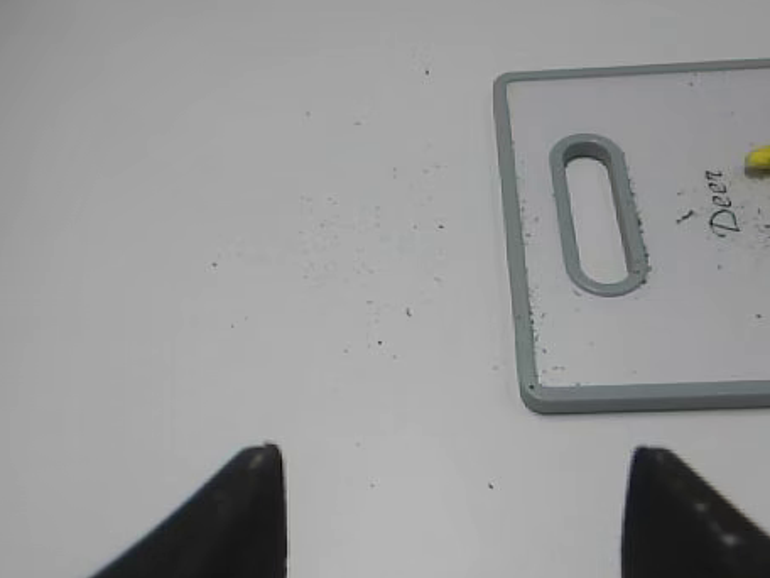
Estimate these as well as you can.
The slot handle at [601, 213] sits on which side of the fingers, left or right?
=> Right.
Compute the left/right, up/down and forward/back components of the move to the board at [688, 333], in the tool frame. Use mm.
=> Right by 112 mm, then down by 82 mm, then forward by 254 mm.
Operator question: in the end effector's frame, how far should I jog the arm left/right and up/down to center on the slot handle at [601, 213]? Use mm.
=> Right by 82 mm, then down by 43 mm.
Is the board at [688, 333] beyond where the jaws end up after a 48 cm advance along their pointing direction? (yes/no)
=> No.
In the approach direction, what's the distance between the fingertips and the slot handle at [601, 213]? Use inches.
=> Approx. 12.7 in.
